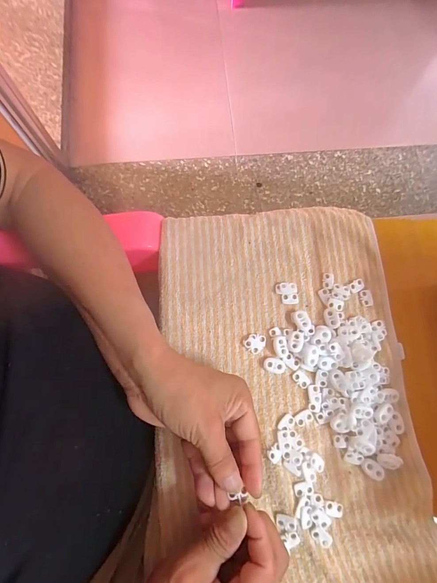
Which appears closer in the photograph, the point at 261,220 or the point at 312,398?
the point at 312,398

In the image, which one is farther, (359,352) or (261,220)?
(261,220)

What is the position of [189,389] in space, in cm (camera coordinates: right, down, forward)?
(-2.2, 7.4, 22.6)

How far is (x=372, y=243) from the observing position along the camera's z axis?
1.143ft

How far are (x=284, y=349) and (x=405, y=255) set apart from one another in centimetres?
21.1

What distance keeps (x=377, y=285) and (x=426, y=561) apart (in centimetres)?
26.2

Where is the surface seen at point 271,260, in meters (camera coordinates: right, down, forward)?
(0.061, -0.036, 0.341)

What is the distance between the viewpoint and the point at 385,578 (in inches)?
10.71

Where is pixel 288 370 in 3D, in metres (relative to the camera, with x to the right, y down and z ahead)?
(0.073, 0.082, 0.311)

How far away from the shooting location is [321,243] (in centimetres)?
34.9

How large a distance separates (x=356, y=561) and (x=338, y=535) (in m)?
0.029

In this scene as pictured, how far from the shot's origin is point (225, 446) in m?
0.232

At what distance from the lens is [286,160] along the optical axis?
0.957 m

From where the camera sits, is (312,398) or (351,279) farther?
(351,279)

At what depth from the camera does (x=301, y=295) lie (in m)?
0.330

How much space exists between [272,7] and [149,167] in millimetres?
977

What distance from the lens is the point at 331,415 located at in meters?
0.300

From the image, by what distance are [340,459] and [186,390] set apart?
0.186m

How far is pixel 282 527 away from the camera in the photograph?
0.276m

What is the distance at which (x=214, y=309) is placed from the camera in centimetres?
32.4

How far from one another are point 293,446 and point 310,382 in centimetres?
6.3
